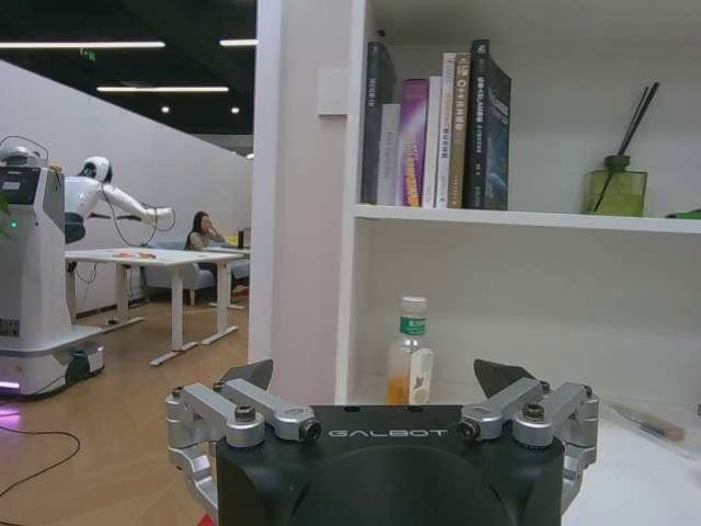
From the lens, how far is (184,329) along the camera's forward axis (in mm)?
4064

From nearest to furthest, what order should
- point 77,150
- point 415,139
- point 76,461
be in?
point 415,139
point 76,461
point 77,150

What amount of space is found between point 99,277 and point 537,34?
4.704m

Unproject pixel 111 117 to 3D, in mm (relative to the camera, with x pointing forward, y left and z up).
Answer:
(4542, 2564, 1607)

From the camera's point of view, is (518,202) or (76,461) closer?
(518,202)

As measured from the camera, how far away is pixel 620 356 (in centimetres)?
82.8

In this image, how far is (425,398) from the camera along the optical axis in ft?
2.251

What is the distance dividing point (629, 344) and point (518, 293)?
229 millimetres

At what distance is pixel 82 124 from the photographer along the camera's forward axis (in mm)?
4158

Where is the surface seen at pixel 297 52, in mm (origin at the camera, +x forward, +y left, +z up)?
(883, 114, 447)

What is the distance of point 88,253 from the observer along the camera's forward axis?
3392 millimetres

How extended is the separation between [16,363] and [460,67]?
2.771m

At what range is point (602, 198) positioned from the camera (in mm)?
775

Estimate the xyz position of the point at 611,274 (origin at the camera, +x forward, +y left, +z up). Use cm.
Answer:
(81.7, -49.4, -1.0)

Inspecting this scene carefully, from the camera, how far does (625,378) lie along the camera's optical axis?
2.724ft

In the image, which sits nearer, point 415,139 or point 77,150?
point 415,139

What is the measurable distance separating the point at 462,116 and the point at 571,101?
0.969 ft

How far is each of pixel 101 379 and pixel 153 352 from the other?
0.597m

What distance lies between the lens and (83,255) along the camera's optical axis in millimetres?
3155

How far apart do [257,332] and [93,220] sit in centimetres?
366.3

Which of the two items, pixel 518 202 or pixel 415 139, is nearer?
pixel 415 139

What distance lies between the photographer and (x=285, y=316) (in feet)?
3.087

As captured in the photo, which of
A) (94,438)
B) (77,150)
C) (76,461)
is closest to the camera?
(76,461)
